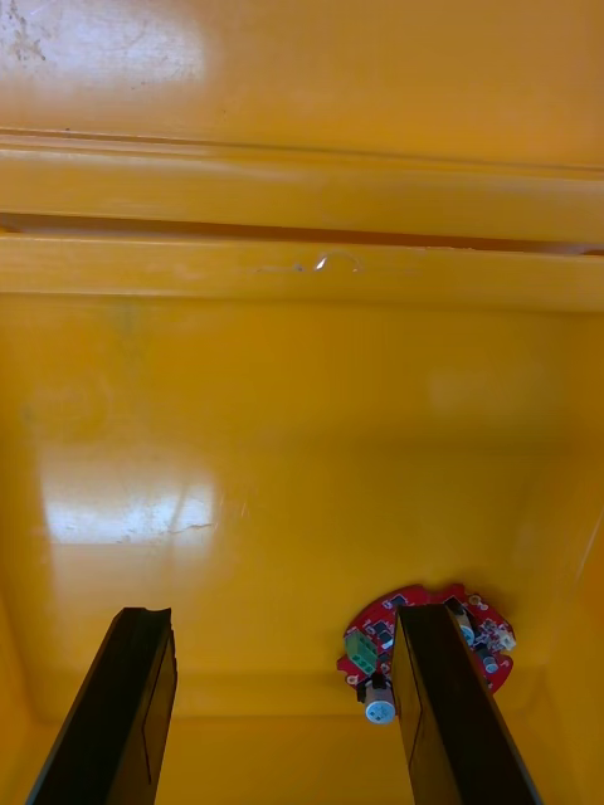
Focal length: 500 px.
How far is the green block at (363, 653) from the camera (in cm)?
25.6
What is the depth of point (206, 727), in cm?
28.7
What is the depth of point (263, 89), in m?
0.164
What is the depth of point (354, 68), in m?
0.163
